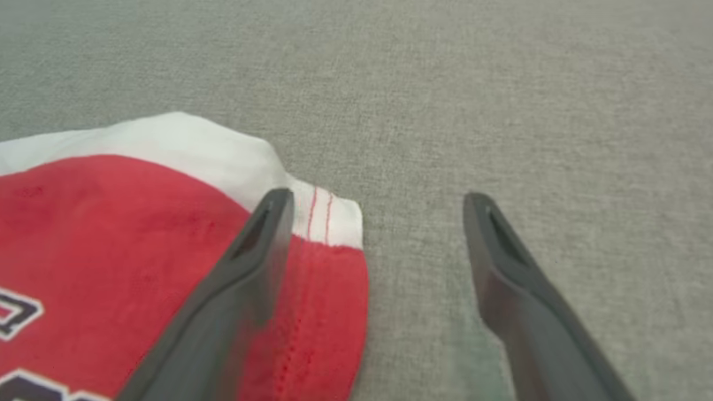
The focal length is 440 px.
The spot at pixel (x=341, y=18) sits 23 cm from the camera.
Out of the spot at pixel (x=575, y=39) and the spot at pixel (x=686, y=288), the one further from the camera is the spot at pixel (x=575, y=39).
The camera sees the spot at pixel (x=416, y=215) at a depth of 14 cm.
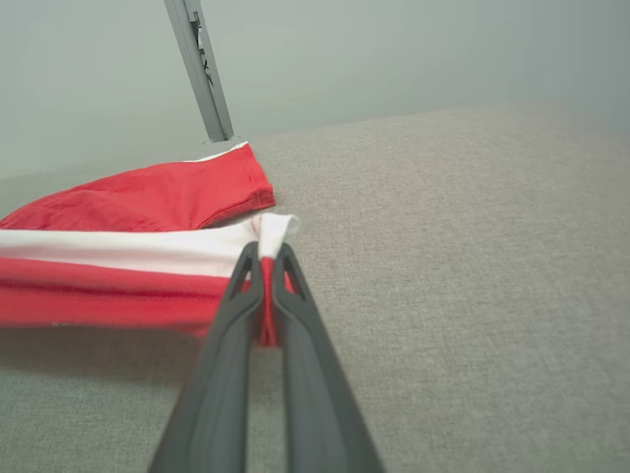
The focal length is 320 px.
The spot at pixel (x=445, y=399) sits 17 cm from the camera.
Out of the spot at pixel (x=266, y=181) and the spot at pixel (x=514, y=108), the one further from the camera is the spot at pixel (x=514, y=108).
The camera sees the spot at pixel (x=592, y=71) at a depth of 66 cm.
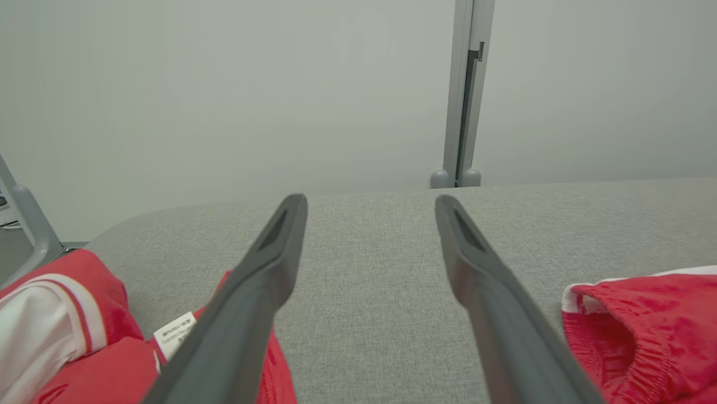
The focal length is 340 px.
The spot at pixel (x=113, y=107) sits 67 cm from the camera.
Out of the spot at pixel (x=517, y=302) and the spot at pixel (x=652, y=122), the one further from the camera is the spot at pixel (x=652, y=122).
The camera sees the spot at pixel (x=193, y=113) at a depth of 67 cm.
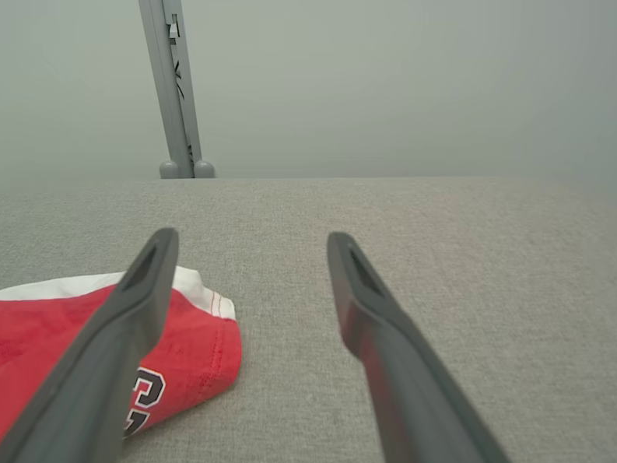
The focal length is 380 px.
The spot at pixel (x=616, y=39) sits 60 cm from the camera.
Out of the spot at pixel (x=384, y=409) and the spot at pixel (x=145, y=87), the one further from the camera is the spot at pixel (x=145, y=87).
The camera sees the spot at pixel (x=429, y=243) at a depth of 33 cm.
